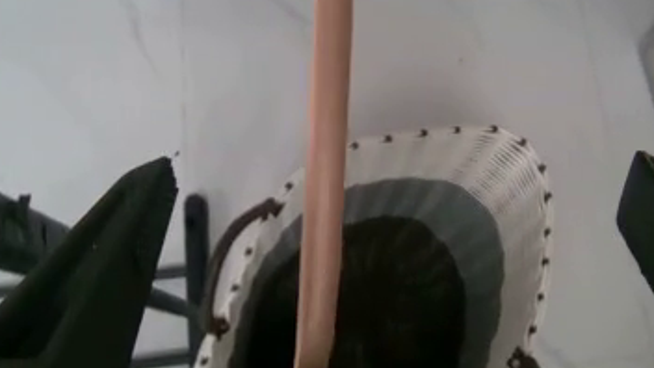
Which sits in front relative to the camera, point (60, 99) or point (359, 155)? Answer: point (359, 155)
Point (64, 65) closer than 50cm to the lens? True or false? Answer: false
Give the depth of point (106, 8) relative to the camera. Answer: 116.7cm
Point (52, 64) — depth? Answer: 113.4cm
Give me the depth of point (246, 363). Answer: 77.2cm
